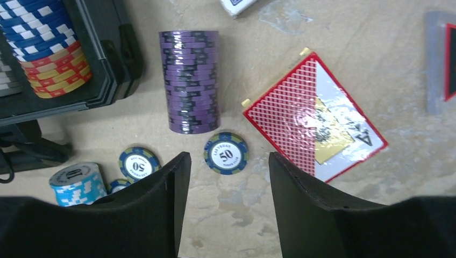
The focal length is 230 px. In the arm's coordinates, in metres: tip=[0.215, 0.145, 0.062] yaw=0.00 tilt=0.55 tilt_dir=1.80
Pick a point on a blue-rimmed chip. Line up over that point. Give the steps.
Blue-rimmed chip: pixel (225, 148)
Going straight down, the gripper lands at: (239, 128)
Offset right in the image: about -0.012 m
Offset up in the image: about -0.016 m
Image right, in the arm's axes = (cos(yaw), sin(yaw)) = (cos(0.00), sin(0.00)) = (1.000, 0.000)
Image up, in the arm's axes = (-sin(yaw), cos(yaw)) = (0.000, 1.000)
Move = offset right * image right + offset up * image up = -0.012 * (1.000, 0.000) + (-0.016) * (0.000, 1.000) = (-0.012, -0.016) m
Goal = tip + move = (0.215, 0.145) + (-0.012, -0.016) = (0.203, 0.129) m
Length of the move = sqrt((-0.012)^2 + (-0.016)^2) = 0.02000 m
Lined up before moving (within 0.02 m)? 0.02000 >= 0.02, so no
